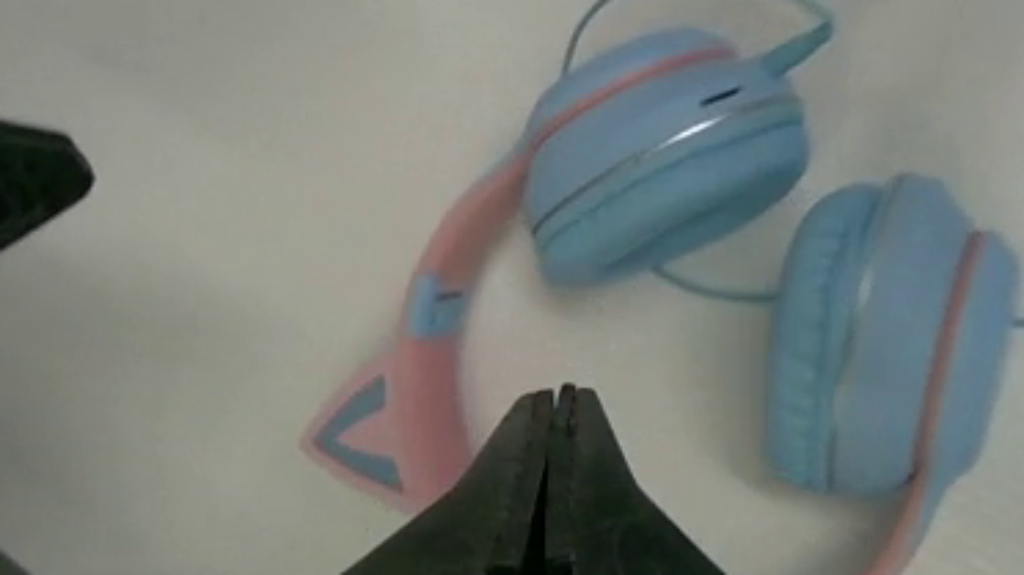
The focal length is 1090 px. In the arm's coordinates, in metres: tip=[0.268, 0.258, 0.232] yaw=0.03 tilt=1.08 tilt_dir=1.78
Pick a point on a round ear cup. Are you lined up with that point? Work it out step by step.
Round ear cup: at (871, 359)
Going straight down, the gripper lands at: (754, 433)
Offset right in the image ≈ 0.032 m
Offset up in the image ≈ 0.016 m
Image right, in the arm's axes = (cos(yaw), sin(yaw)) = (cos(0.03), sin(0.03)) = (1.000, 0.030)
Image up, in the arm's axes = (-sin(yaw), cos(yaw)) = (-0.030, 1.000)
Move = offset right × image right + offset up × image up = 0.032 × (1.000, 0.030) + 0.016 × (-0.030, 1.000) = (0.032, 0.017) m
Target = tip + move = (0.268, 0.258) + (0.032, 0.017) = (0.300, 0.275) m
Length of the move = √(0.032² + 0.017²) = 0.036 m
Lined up (within 0.02 m)? 0.036 ≥ 0.02, so no
